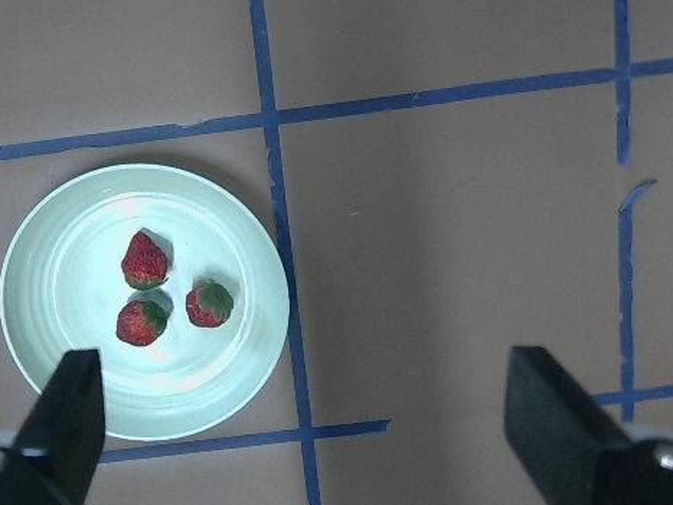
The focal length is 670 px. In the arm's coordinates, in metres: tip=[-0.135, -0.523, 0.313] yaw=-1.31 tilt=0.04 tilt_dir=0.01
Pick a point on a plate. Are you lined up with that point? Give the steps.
Plate: at (58, 276)
Where the gripper would land: (277, 181)
Error right in the picture ~ -0.156 m
Error up in the picture ~ -0.065 m
Picture right, in the arm's axes = (cos(yaw), sin(yaw)) = (cos(-1.31), sin(-1.31)) = (0.258, -0.966)
Picture up, in the arm's axes = (-sin(yaw), cos(yaw)) = (0.966, 0.258)
Move = error right * picture right + error up * picture up = -0.156 * (0.258, -0.966) + (-0.065) * (0.966, 0.258) = (-0.103, 0.134) m
New position = tip + move = (-0.135, -0.523) + (-0.103, 0.134) = (-0.238, -0.389) m
Length of the move = sqrt((-0.103)**2 + 0.134**2) = 0.169 m
Lined up (within 0.02 m)? 0.169 >= 0.02, so no
